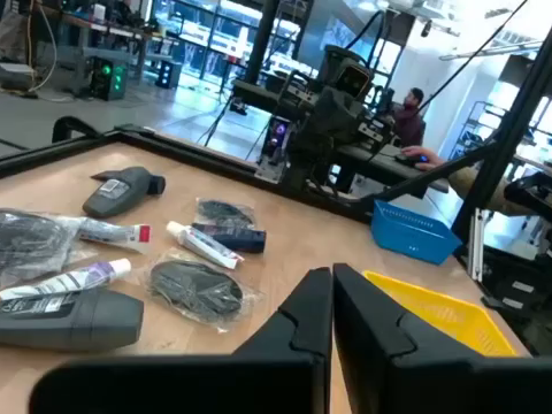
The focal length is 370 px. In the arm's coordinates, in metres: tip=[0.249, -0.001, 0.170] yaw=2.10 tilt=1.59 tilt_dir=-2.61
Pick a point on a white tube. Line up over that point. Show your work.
White tube: pixel (100, 274)
Where the gripper would land: below the image
Error right in the image ~ -0.146 m
Error up in the image ~ 0.208 m
Image right, in the arm's axes = (cos(yaw), sin(yaw)) = (cos(2.10), sin(2.10)) = (-0.505, 0.863)
Image up, in the arm's axes = (-sin(yaw), cos(yaw)) = (-0.863, -0.505)
Move = error right * image right + error up * image up = -0.146 * (-0.505, 0.863) + 0.208 * (-0.863, -0.505) = (-0.106, -0.231) m
New position = tip + move = (0.249, -0.001) + (-0.106, -0.231) = (0.143, -0.232) m
Distance to move = sqrt((-0.106)**2 + (-0.231)**2) = 0.254 m
Already lined up (within 0.02 m)? 0.254 >= 0.02, so no
